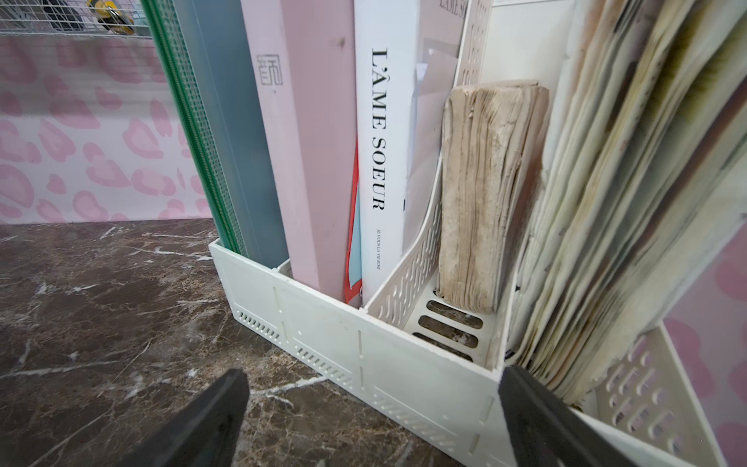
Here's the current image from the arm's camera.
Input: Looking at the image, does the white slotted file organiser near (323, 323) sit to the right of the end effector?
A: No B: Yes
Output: A: No
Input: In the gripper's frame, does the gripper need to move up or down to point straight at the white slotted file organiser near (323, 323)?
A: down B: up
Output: A: down
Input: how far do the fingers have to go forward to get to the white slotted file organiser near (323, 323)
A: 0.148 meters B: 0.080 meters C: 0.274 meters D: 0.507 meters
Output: B: 0.080 meters
